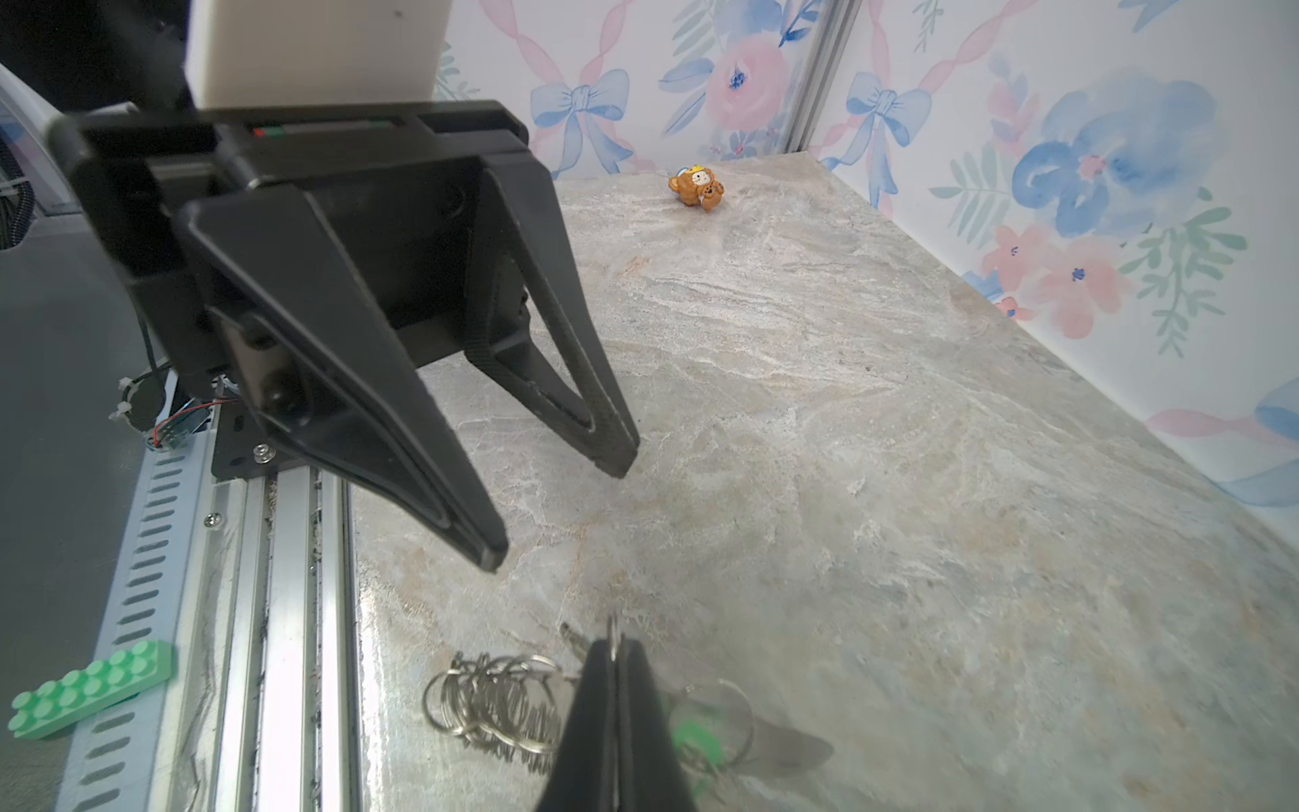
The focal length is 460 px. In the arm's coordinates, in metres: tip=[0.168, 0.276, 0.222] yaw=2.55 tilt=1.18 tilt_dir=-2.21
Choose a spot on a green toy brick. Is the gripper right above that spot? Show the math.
Green toy brick: pixel (110, 681)
Where the gripper would land: (586, 767)
Error right in the image ≈ -0.259 m
Error up in the image ≈ 0.029 m
Image right, in the arm's axes = (cos(yaw), sin(yaw)) = (cos(2.55), sin(2.55)) = (-0.830, 0.558)
Image up, in the arm's axes = (-sin(yaw), cos(yaw)) = (-0.558, -0.830)
Move = error right × image right + error up × image up = -0.259 × (-0.830, 0.558) + 0.029 × (-0.558, -0.830) = (0.199, -0.169) m
New position = tip + move = (0.168, 0.276) + (0.199, -0.169) = (0.367, 0.107) m
Distance to move = √(0.199² + (-0.169)²) = 0.261 m
Lined up (within 0.02 m)? 0.261 ≥ 0.02, so no
